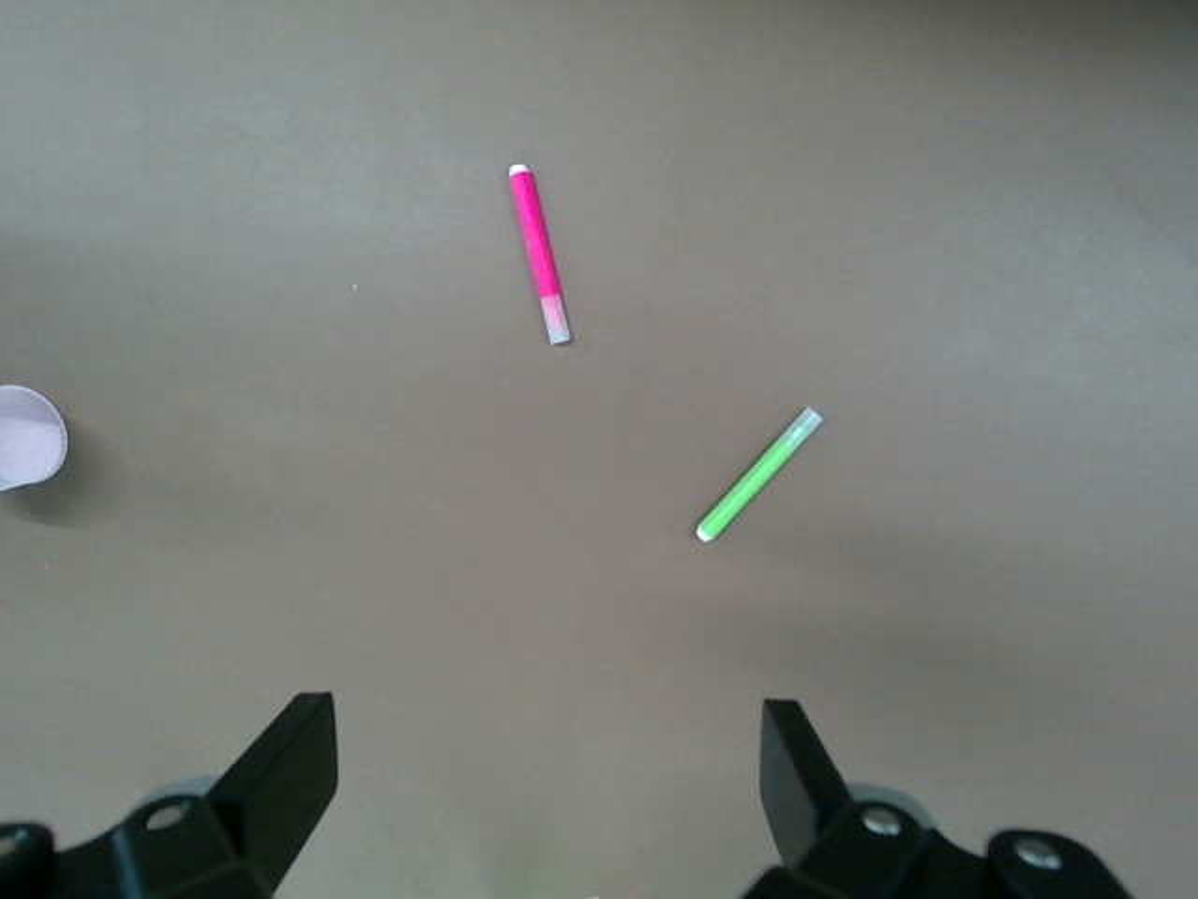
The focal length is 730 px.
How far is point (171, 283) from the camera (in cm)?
56.7
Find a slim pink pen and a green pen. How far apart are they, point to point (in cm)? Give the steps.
Slim pink pen: pixel (526, 197), depth ≈ 53.3 cm
Green pen: pixel (805, 426), depth ≈ 55.1 cm
Offset in the image plane ≈ 26.9 cm
Depth offset = 55.1 - 53.3 = 1.8 cm
Distance = √(offset in the image plane² + depth offset²) = √(26.9² + 1.8²) = 27.0 cm
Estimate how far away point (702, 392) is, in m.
0.561
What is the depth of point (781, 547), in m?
0.581
